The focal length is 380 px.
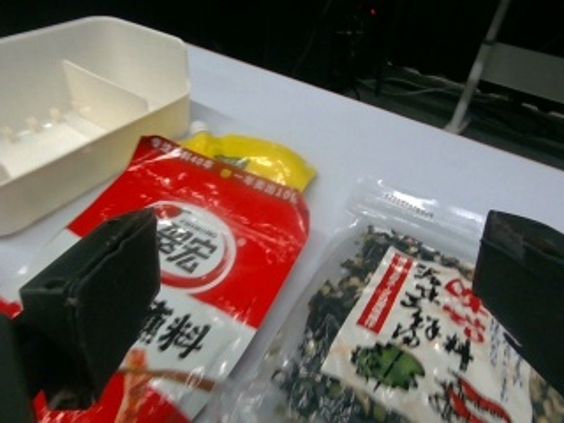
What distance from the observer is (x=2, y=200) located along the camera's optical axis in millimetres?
267

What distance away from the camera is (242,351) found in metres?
0.22

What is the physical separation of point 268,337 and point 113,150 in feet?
0.68

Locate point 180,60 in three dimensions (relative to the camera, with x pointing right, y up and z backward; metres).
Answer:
(-0.100, 0.149, -0.377)

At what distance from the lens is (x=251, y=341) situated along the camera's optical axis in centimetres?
24.0

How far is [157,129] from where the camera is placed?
35.9 centimetres

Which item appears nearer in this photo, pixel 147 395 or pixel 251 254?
pixel 147 395

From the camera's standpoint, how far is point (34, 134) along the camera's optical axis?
1.272 feet

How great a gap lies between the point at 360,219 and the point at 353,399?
0.17 metres

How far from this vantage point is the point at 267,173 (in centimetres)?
34.4

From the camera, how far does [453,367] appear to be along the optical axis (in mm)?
200

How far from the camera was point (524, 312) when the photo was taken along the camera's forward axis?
74mm

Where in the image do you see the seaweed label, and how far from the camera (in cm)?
[408,332], 21.6 cm

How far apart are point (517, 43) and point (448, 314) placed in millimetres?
1655

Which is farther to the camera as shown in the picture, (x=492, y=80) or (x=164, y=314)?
(x=492, y=80)

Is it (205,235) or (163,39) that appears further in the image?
(163,39)

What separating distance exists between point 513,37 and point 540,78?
187mm

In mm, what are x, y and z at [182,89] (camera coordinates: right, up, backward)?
(-103, 127, -394)
